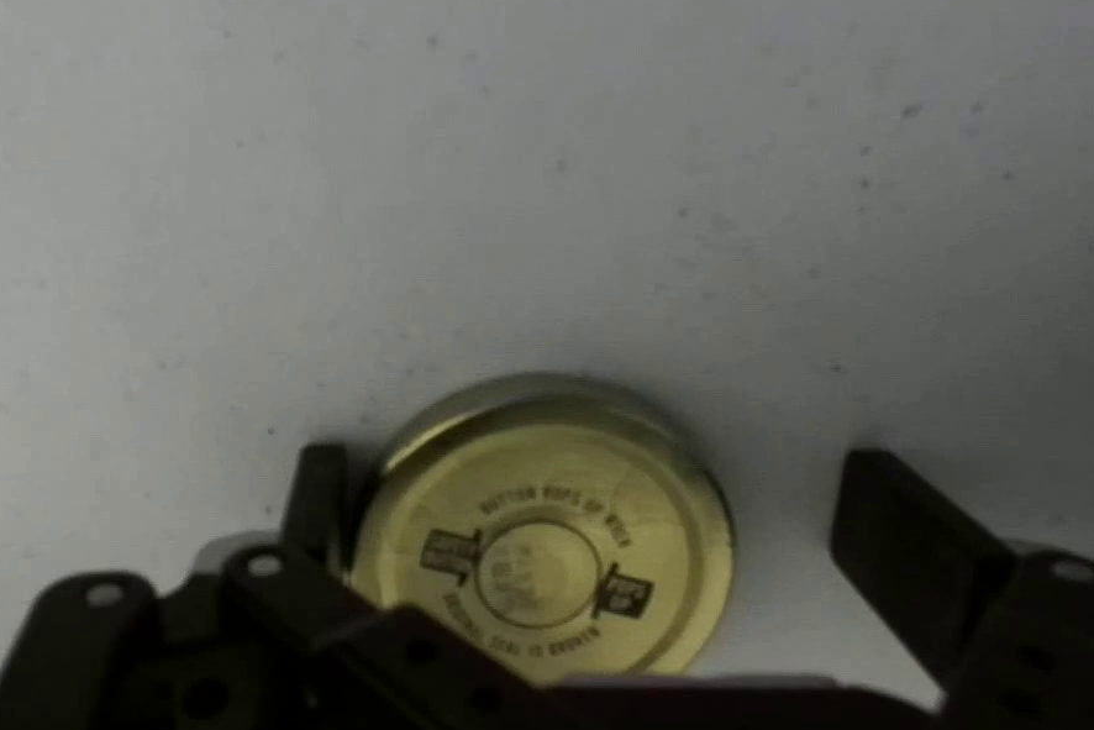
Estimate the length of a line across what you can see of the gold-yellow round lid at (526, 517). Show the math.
Real span: about 6.3 cm
Endpoints: (405, 457), (719, 613)
Apparent span = sqrt((719 - 405)^2 + (613 - 457)^2) = 351 px
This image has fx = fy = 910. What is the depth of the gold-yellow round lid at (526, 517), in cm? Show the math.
Depth = focal length * real span / apparent span = 910 * 6.3 / 351 = 16.3 cm
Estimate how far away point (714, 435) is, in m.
0.160
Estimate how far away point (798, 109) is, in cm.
14.1
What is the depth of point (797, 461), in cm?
16.1
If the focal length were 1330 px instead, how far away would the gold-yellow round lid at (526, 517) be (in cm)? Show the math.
Depth = focal length * real span / apparent span = 1330 * 6.3 / 351 = 23.9 cm
